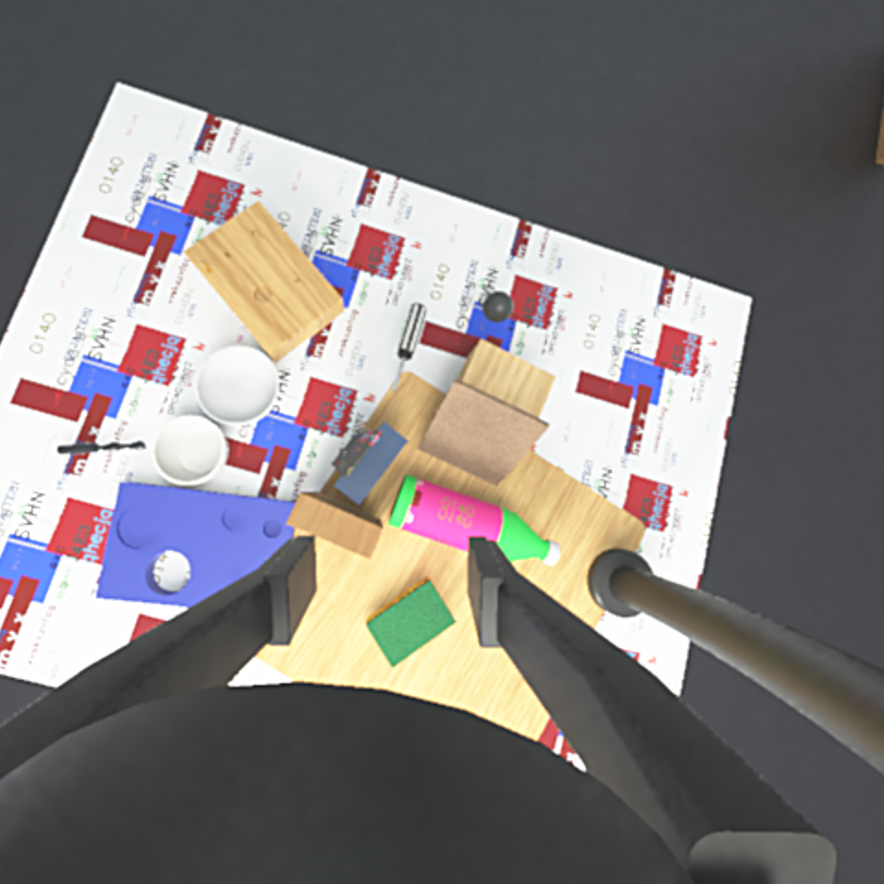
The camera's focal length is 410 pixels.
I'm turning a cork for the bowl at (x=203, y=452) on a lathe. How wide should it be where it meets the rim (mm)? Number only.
78

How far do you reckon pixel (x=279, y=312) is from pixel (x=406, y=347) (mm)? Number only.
169

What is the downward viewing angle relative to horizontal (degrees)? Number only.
79

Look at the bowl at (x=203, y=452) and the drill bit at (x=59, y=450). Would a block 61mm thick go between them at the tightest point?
nope

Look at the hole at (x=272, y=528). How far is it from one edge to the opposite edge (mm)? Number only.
23

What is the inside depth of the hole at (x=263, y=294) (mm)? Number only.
7

